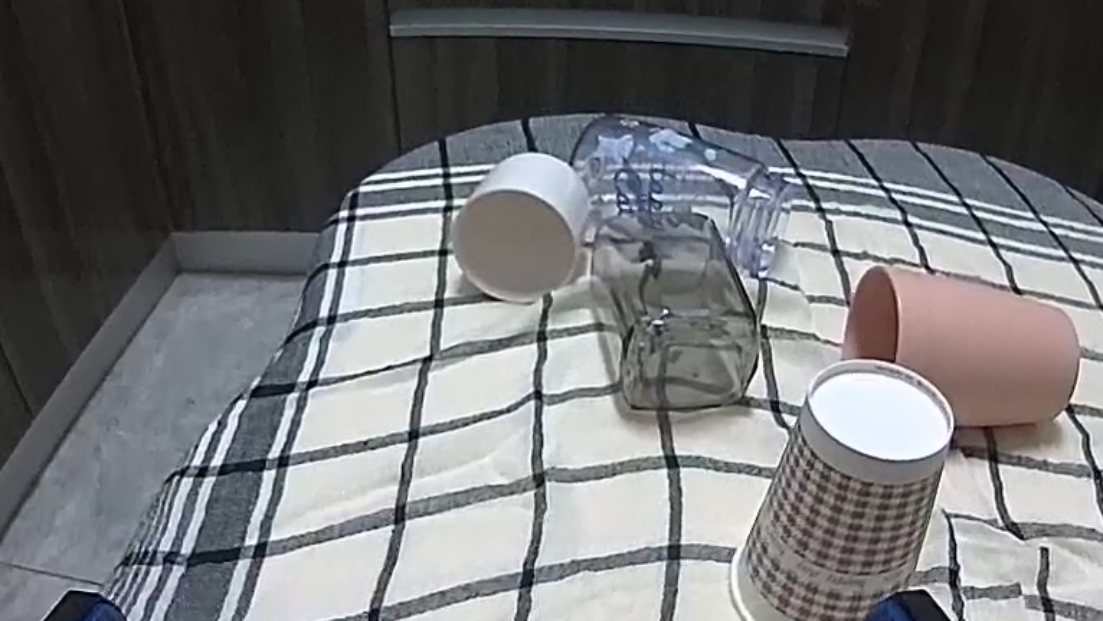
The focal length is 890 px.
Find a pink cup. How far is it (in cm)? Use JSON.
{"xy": [1005, 355], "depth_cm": 35.4}
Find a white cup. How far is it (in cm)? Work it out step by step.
Position in the image: (517, 238)
Edge pixels: (506, 299), (533, 152)
Size in the image = √((533 − 506)² + (299 − 152)²) = 149 px
Real size ≈ 8.1 cm
Distance from the camera = focal length × real size ÷ size in the image = 890 × 8.1 ÷ 149 = 48.4 cm
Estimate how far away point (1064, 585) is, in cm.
30.8
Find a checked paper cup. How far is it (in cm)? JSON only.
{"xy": [837, 538], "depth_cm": 26.9}
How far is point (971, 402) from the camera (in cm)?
36.1
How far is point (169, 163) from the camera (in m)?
1.260
